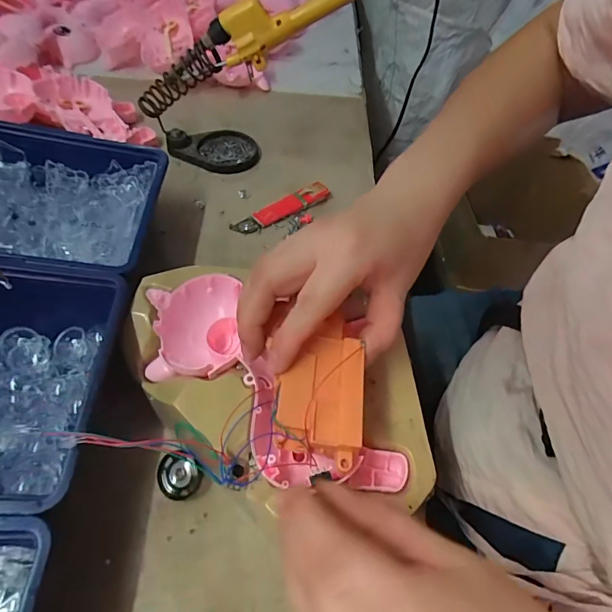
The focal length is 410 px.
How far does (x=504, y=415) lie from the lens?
28.5 centimetres

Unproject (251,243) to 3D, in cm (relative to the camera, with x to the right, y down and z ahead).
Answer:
(-4.9, -5.6, 37.3)

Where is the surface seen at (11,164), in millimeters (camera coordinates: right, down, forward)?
(-235, -113, 330)

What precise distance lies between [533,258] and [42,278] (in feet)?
2.21

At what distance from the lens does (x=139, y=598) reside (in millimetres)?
216

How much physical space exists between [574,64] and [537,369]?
20.5 centimetres

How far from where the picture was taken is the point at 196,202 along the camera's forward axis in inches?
15.96

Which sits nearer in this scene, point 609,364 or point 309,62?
point 609,364

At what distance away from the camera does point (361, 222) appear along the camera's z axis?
0.708 ft

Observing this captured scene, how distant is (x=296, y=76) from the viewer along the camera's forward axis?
1.887 feet

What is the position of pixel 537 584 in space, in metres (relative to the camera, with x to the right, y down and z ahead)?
(0.137, 0.164, 0.243)

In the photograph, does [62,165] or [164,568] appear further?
[62,165]

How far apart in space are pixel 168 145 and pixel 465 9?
2.787ft

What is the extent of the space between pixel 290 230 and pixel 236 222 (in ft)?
0.17

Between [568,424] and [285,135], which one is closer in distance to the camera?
[568,424]

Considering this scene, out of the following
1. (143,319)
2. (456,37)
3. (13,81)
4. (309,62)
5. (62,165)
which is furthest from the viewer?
(456,37)

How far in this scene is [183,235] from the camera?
1.252ft

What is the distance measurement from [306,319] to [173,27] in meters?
0.50

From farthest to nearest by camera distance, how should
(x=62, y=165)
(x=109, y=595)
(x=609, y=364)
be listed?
1. (x=62, y=165)
2. (x=109, y=595)
3. (x=609, y=364)

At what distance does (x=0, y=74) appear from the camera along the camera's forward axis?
39.9cm

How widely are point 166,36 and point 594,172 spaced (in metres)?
0.96

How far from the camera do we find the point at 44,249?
12.30 inches

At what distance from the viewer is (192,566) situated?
0.744ft
